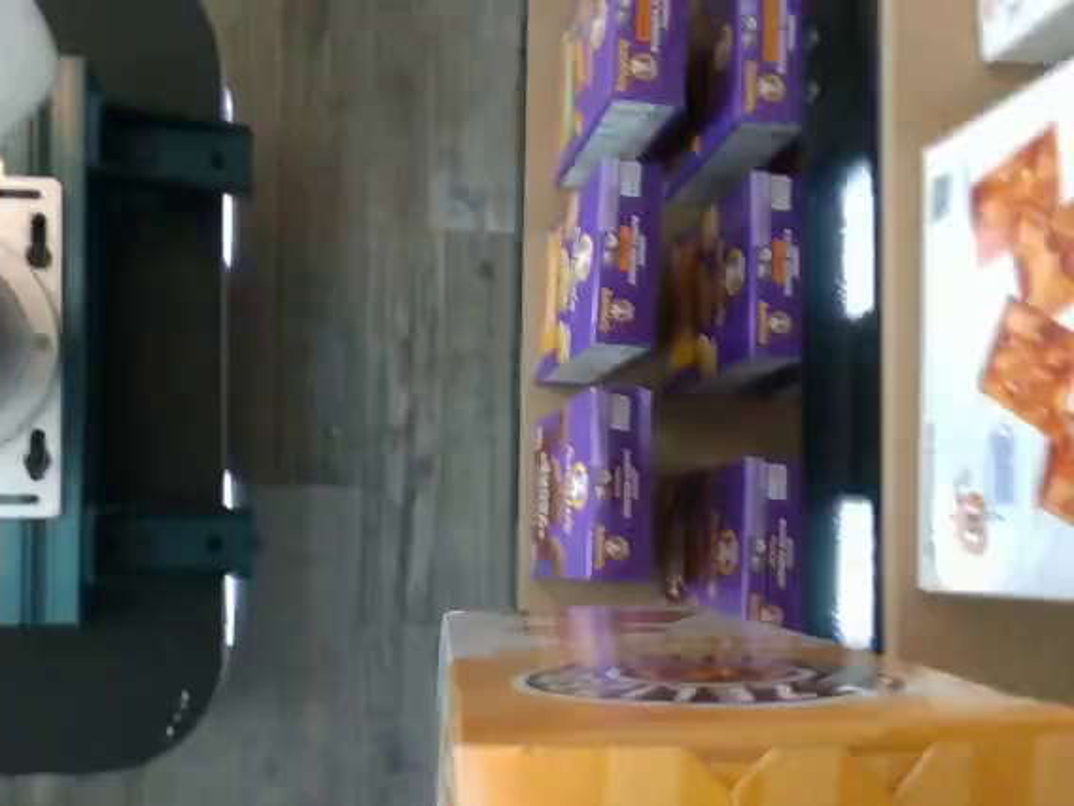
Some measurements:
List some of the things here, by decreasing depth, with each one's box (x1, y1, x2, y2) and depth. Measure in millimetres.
- purple box: [667, 170, 804, 392], 887 mm
- purple box: [667, 0, 804, 212], 869 mm
- purple box: [662, 458, 802, 630], 865 mm
- purple box: [558, 0, 688, 187], 852 mm
- purple box: [537, 159, 664, 384], 834 mm
- purple box: [531, 388, 654, 581], 826 mm
- white food box: [919, 64, 1074, 600], 322 mm

